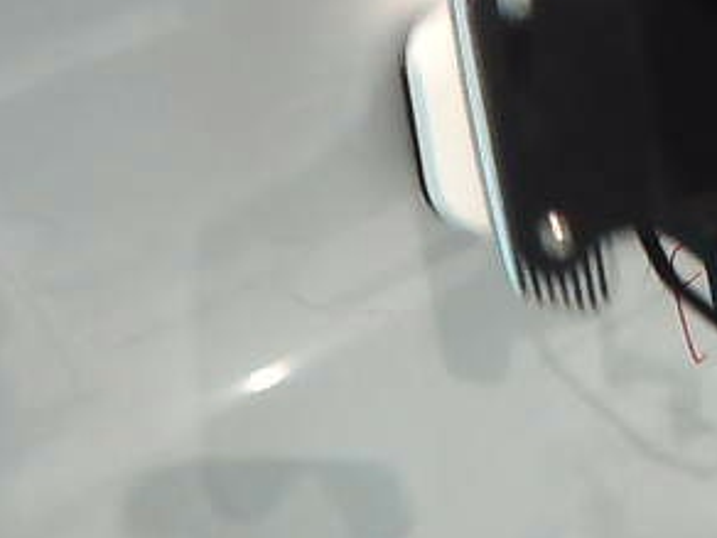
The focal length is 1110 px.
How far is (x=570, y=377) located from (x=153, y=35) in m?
0.188

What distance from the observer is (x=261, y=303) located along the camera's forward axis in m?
0.336

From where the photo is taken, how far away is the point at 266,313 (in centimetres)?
33.8

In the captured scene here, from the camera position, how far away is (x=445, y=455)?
38.8cm

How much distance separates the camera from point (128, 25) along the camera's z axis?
29.2 cm

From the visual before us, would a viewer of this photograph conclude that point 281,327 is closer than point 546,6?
No

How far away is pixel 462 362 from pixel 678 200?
5.81 inches

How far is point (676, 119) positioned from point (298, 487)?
0.189 metres

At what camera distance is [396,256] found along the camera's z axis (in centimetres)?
34.8

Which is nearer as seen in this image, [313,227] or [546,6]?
[546,6]

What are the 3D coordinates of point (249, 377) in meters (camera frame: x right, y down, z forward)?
(-0.032, 0.033, 0.343)

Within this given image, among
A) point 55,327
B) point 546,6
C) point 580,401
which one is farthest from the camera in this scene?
point 580,401

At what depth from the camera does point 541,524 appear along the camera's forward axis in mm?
422

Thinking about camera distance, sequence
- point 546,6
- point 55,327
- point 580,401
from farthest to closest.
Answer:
point 580,401, point 55,327, point 546,6

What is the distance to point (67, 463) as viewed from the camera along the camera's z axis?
1.083 feet

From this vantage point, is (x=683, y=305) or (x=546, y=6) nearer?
(x=546, y=6)

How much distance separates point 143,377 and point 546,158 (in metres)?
0.146

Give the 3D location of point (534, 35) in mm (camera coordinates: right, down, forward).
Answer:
(36, -48, 233)

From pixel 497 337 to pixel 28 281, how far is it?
149 mm

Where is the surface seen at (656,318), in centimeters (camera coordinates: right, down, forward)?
(11.0, 1.8, 40.5)

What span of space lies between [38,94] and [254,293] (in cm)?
7.9

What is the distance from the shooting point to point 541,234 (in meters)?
0.243

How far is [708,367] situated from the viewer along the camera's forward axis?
0.427m
